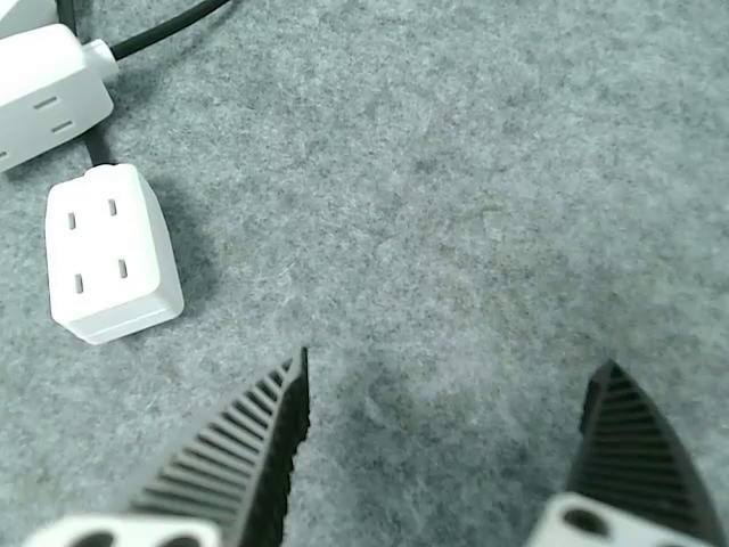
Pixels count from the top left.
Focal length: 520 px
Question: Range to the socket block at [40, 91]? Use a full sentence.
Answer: The socket block at [40, 91] appears at a camera distance of 151 mm.

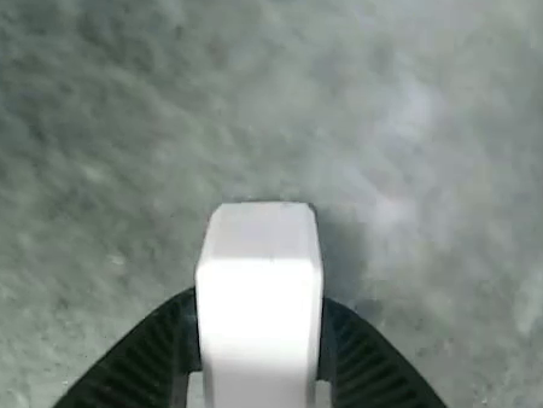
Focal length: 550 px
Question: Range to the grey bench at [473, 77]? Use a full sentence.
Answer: The grey bench at [473, 77] appears at a camera distance of 102 mm.

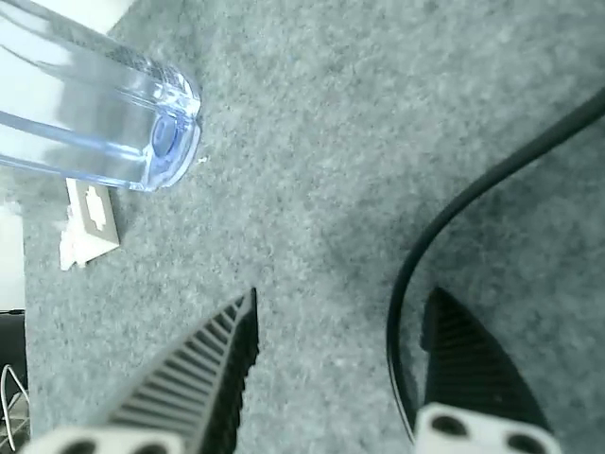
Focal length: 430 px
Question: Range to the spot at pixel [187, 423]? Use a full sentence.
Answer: The spot at pixel [187, 423] appears at a camera distance of 79 mm.

